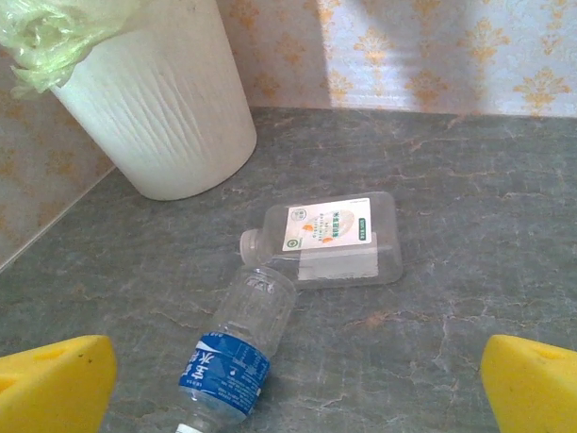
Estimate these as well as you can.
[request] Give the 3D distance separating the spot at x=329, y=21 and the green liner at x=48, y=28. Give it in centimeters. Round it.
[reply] That's roughly 35 cm.
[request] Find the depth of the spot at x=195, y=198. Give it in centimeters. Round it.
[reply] About 55 cm from the camera.
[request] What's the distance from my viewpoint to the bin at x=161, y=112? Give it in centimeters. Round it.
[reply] The bin at x=161, y=112 sits about 45 cm away.
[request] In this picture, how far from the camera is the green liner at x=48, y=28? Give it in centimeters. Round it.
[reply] The camera is 36 cm from the green liner at x=48, y=28.
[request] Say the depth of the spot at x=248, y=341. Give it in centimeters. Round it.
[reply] Somewhere near 31 cm.
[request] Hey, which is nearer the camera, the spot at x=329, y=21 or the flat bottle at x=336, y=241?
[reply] Pretty sure it's the flat bottle at x=336, y=241.
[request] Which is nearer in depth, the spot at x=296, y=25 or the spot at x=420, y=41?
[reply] The spot at x=420, y=41 is nearer the lens.
